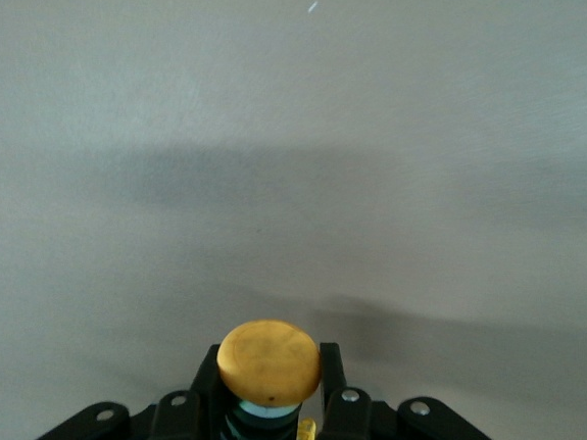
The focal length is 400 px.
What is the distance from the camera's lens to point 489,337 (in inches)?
7.18

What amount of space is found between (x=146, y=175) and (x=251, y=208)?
6.1 cm

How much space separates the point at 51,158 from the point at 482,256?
0.767 feet

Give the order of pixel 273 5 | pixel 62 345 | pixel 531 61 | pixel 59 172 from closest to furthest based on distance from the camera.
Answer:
pixel 531 61 < pixel 273 5 < pixel 59 172 < pixel 62 345

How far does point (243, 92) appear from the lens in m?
0.190

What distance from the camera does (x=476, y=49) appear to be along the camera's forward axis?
0.163 m

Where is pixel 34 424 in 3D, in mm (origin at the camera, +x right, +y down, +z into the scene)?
(-177, 140, 271)

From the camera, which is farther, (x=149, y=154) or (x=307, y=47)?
(x=149, y=154)

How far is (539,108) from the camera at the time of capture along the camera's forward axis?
0.161 metres

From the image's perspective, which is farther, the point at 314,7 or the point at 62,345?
the point at 62,345

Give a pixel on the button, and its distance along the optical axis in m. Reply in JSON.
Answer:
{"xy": [270, 361], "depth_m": 0.137}

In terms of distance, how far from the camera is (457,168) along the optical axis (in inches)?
6.82

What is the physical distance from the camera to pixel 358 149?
183mm

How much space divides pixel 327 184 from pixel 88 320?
0.169 m

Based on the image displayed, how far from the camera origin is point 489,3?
15.9 cm

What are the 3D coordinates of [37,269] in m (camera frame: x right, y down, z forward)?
(-0.157, 0.030, 0.243)

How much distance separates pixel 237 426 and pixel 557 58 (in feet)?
0.615

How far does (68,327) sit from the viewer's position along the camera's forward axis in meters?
0.246
